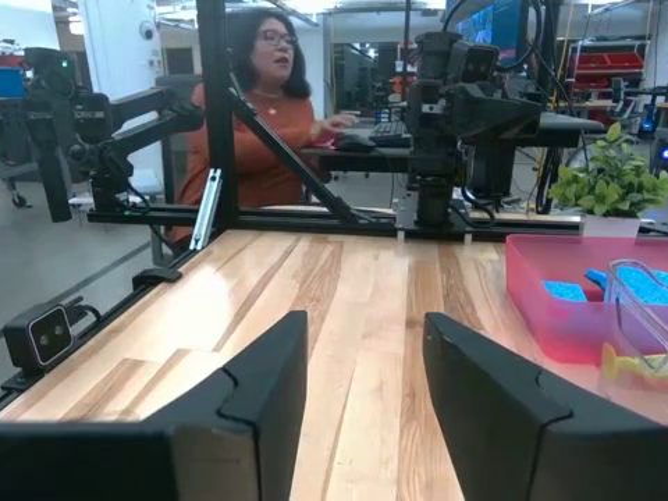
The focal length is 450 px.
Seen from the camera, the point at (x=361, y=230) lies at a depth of 0.728 m.
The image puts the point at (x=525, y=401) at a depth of 0.065 m.
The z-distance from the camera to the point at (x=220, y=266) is 0.596 m.
